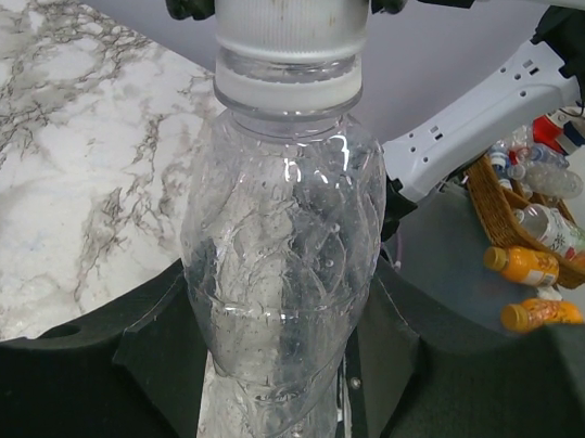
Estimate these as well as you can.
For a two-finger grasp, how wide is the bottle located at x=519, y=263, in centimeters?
5.9 centimeters

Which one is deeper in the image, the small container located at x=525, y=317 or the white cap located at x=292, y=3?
the small container

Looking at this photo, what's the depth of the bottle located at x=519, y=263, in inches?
28.8 inches

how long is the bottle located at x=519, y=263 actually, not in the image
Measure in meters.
0.133 meters

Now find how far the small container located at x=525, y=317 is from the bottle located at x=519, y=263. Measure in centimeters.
10.4 centimeters

